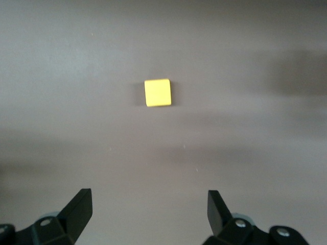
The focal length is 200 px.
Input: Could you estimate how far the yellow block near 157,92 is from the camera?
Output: approx. 38.8 centimeters
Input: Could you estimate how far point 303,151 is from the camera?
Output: approx. 46.9 centimeters
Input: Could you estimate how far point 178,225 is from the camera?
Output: approx. 50.3 centimeters
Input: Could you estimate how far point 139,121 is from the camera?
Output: approx. 44.8 centimeters
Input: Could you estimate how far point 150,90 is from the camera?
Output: approx. 38.7 centimeters
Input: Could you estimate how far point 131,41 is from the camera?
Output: approx. 41.4 centimeters
